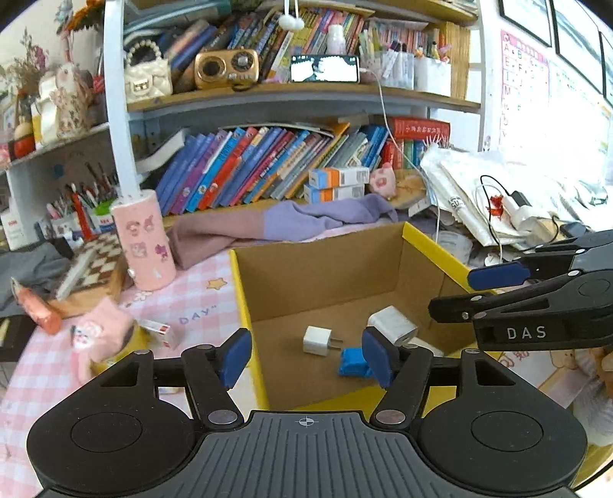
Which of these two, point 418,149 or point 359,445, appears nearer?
point 359,445

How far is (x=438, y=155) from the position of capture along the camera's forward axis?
1.948 feet

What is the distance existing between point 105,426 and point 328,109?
2.738 ft

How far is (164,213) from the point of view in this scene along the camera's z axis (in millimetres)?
631

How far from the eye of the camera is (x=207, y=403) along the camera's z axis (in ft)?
0.210

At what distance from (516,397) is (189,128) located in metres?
0.726

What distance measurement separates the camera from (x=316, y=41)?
521 millimetres

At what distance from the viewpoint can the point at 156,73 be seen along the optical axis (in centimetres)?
42.0

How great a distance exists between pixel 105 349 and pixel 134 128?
0.534 metres

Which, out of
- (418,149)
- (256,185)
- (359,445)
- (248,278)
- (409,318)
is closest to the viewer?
(359,445)

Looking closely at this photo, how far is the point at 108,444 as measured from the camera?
4.2cm

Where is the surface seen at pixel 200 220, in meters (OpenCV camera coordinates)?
(-0.224, -0.092, 0.560)

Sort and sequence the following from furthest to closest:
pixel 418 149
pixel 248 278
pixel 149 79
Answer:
pixel 418 149
pixel 149 79
pixel 248 278

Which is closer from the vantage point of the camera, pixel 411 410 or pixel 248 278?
pixel 411 410

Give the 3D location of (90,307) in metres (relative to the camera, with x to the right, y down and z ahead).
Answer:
(-0.371, 0.074, 0.381)

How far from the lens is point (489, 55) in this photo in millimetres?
525

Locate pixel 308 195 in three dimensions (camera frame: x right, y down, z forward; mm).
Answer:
(-2, -165, 671)

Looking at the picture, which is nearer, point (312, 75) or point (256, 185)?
point (312, 75)

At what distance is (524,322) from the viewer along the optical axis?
0.102 meters

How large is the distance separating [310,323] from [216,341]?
0.127 meters

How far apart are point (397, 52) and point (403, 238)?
18.03 inches

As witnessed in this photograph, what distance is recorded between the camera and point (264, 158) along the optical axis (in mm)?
642

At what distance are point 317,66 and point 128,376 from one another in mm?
647
